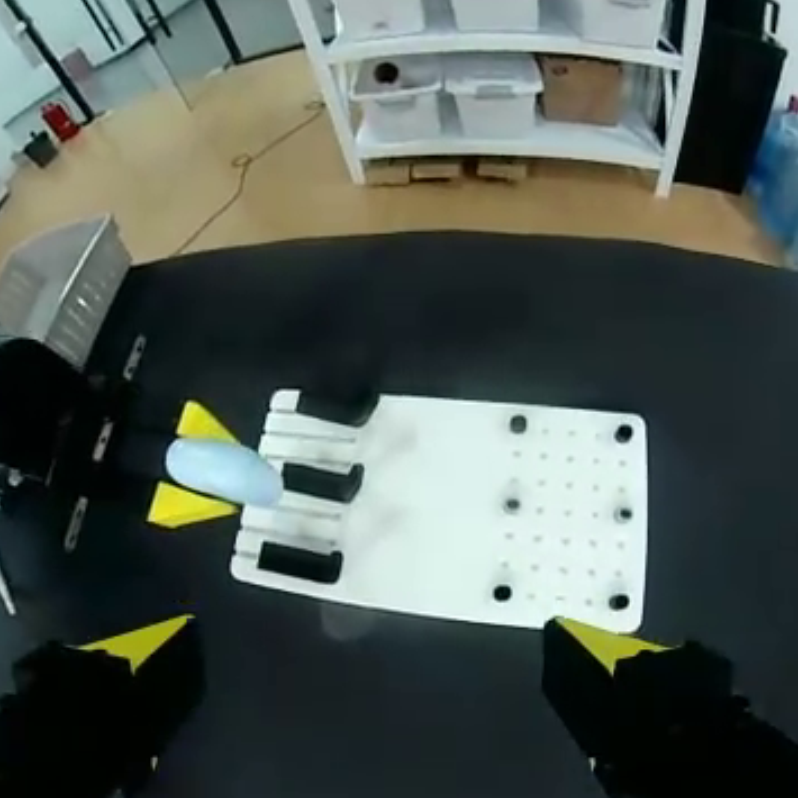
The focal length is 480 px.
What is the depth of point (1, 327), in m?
0.502
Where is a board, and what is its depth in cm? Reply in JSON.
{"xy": [567, 560], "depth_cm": 29.9}
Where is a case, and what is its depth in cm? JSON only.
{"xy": [228, 475], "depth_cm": 19.5}
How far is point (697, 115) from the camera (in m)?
1.016
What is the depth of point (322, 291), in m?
0.426
